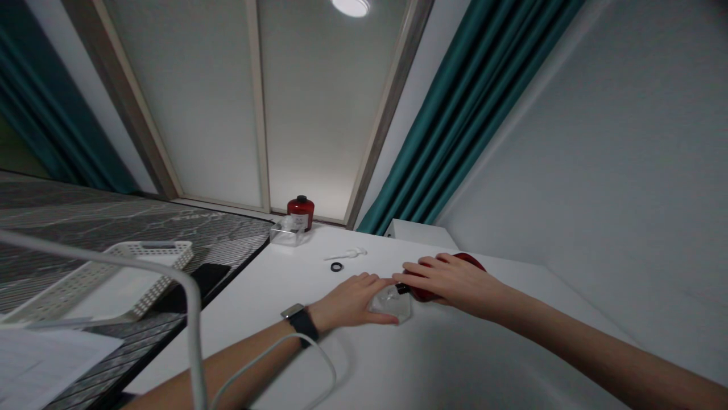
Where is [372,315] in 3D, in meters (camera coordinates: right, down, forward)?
(0.016, 0.240, 0.301)

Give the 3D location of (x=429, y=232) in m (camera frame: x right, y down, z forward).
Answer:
(0.457, 0.228, 1.246)

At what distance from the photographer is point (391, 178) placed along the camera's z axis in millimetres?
1184

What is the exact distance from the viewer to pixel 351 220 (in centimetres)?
159.9

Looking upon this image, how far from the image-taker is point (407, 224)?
1.26 metres

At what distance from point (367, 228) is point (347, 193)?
0.51 m

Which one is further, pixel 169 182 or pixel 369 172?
pixel 169 182

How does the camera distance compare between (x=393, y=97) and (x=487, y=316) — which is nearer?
(x=487, y=316)

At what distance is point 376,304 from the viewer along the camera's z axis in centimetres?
31.5

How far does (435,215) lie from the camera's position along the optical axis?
4.425 ft

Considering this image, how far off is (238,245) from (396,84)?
4.121ft

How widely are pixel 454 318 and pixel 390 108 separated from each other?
1.22m

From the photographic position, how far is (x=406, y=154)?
3.500 ft

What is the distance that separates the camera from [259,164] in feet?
4.83

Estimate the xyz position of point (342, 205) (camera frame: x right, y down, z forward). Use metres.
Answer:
(-0.202, -0.022, 1.721)

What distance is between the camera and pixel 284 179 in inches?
60.57

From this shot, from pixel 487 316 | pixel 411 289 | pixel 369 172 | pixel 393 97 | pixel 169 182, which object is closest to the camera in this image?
pixel 487 316

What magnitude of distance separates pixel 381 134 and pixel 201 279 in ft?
3.98

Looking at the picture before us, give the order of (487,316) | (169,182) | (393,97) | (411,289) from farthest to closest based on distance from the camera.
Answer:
(169,182)
(393,97)
(411,289)
(487,316)

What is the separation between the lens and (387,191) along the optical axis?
1238 mm

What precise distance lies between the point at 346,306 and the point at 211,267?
1.795ft

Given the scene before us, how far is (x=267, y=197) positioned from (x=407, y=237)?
1.38 metres
